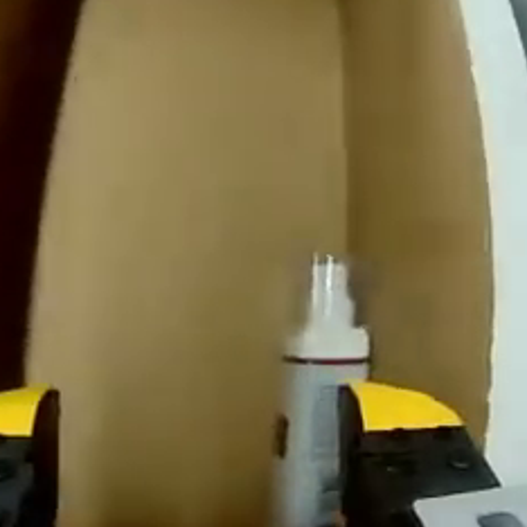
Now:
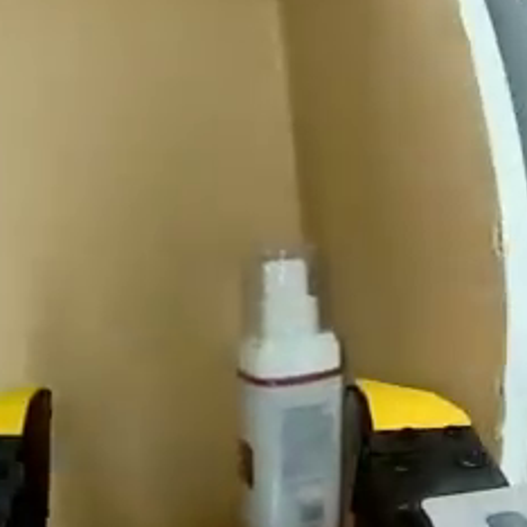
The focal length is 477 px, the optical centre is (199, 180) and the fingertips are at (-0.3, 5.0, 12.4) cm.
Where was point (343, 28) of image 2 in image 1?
[390, 81]
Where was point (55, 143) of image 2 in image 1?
[149, 164]
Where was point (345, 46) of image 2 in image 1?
[391, 95]
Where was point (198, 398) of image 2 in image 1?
[244, 378]
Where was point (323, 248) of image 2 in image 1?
[362, 260]
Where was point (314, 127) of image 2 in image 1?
[364, 161]
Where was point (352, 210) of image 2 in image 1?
[388, 227]
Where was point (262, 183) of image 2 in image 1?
[315, 206]
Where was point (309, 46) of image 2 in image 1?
[364, 94]
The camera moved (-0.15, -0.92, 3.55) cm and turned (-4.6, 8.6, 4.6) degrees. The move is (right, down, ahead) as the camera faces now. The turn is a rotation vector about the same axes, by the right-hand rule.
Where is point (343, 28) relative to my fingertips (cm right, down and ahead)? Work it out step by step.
Match in image 1: (390, 81)
Lens distortion: too large to triangulate
Depth ≈ 13.8 cm
Right of the camera ≈ 4.5 cm
Down from the camera ≈ -4.7 cm
From the fingertips = (right, down, depth) − fingertips = (4.5, -4.7, 13.8) − (-0.3, 5.0, 12.4) = (4.8, -9.7, 1.4) cm
If I closed now, would that point be between the fingertips? no
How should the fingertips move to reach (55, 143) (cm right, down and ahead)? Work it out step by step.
Match in image 1: (149, 164)
Lens distortion: too large to triangulate
Depth ≈ 14.8 cm
Right of the camera = (x − centre x) × depth / focal length = (55 − 199) × 14.8 / 477 = -4.5 cm
Down from the camera = (y − centre y) × depth / focal length = (143 − 180) × 14.8 / 477 = -1.1 cm
From the fingertips = (right, down, depth) − fingertips = (-4.5, -1.1, 14.8) − (-0.3, 5.0, 12.4) = (-4.2, -6.1, 2.4) cm
If I closed now, would that point be between the fingertips? no
